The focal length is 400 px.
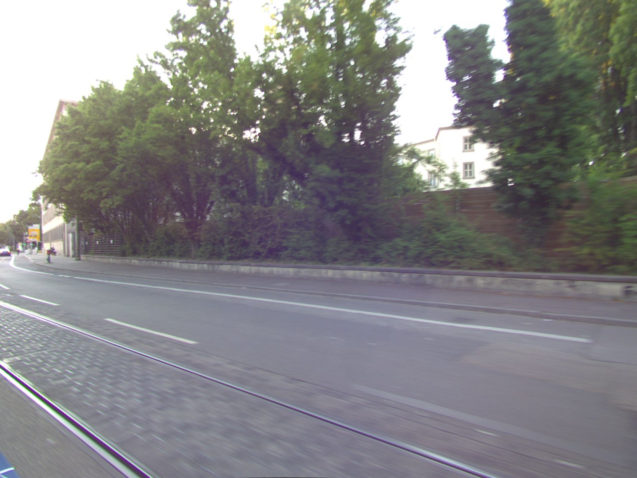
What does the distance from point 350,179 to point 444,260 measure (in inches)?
156

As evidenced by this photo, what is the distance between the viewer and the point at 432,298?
33.7 ft

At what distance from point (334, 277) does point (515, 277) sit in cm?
590

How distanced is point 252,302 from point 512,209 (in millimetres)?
7991

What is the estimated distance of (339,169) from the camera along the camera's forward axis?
13.9 metres

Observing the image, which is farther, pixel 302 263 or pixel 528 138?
pixel 302 263

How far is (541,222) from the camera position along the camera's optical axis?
11597 mm

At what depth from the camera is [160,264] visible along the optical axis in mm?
23823

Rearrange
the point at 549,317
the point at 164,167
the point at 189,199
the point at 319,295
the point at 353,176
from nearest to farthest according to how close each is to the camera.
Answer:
the point at 549,317 → the point at 319,295 → the point at 353,176 → the point at 164,167 → the point at 189,199

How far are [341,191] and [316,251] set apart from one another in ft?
11.1

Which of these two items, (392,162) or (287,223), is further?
(287,223)

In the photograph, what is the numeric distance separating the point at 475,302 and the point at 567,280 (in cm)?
231

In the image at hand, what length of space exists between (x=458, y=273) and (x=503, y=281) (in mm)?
1138

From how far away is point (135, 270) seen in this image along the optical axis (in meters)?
24.8

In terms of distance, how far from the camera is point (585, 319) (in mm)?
7954

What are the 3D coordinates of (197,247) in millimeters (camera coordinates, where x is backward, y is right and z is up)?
(-23082, -7190, -490)

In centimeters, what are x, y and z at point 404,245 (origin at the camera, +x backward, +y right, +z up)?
(-1346, 283, -19)

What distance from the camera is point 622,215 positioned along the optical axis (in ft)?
34.8

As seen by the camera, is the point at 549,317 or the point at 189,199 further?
the point at 189,199

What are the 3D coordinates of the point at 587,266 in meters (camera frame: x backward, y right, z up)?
(-10.53, 6.73, -0.67)

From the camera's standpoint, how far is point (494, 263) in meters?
11.9

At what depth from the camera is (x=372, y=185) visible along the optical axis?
13.5m

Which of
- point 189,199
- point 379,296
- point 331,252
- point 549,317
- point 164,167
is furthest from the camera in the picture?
point 189,199
